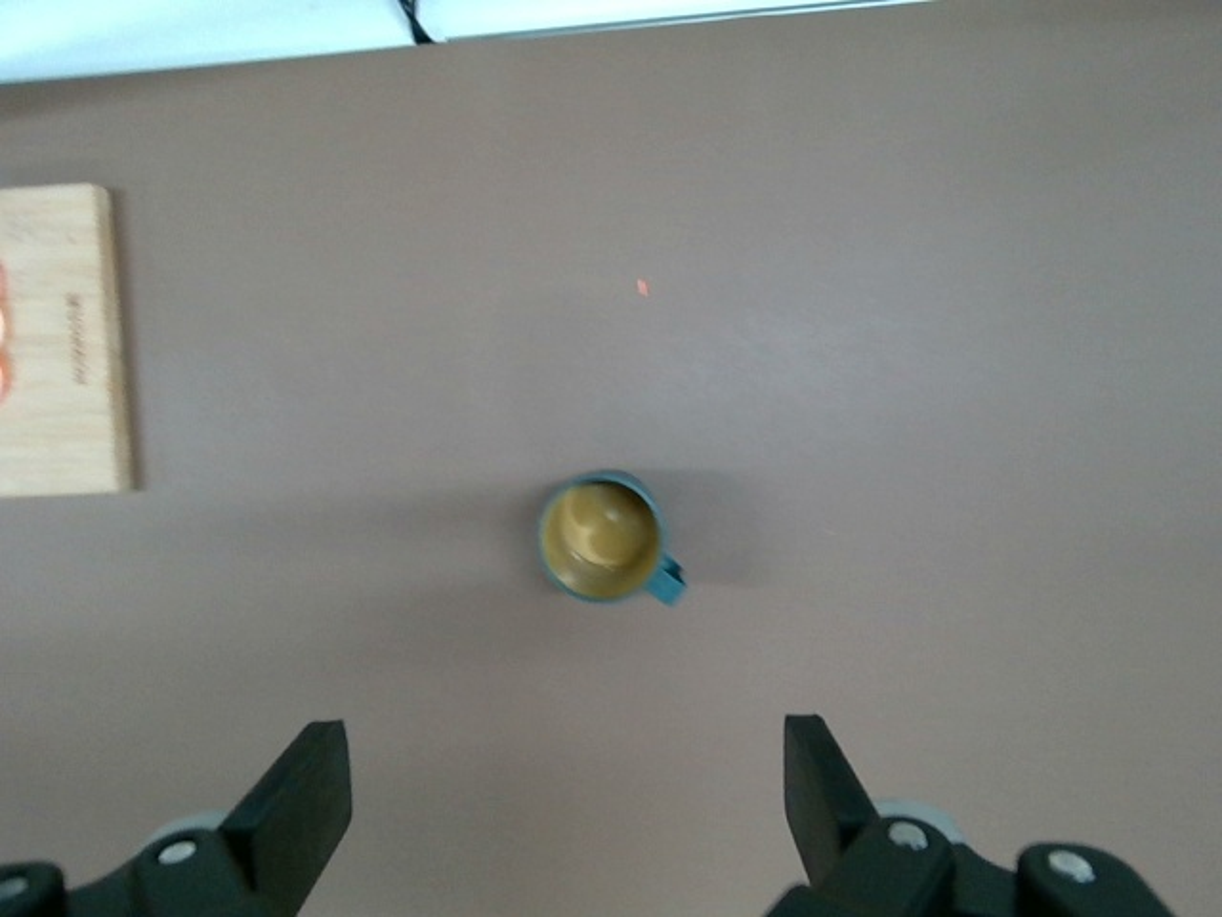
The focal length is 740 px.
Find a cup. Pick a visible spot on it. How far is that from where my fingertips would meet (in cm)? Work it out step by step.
Where the fingertips would meet: pixel (567, 730), depth ≈ 16.4 cm
Cup: pixel (600, 524), depth ≈ 55.0 cm
Ahead = object depth - fingertip depth = 55.0 - 16.4 = 38.6 cm
Right of the fingertips ≈ -0.1 cm
Down from the fingertips ≈ -1.3 cm
Total distance = √(ahead² + right² + down²) = √(38.6² + (-0.1)² + (-1.3)²) = 38.6 cm
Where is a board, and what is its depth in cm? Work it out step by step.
Pixel: (65, 440)
Edge pixels: (56, 187), (67, 494)
Apparent span = √((67 - 56)² + (494 - 187)²) = 307 px
True span ≈ 23.6 cm
Depth = focal length · true span / apparent span = 740 · 23.6 / 307 = 56.9 cm
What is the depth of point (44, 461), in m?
0.57
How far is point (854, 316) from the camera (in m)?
0.54
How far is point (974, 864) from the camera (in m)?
0.10
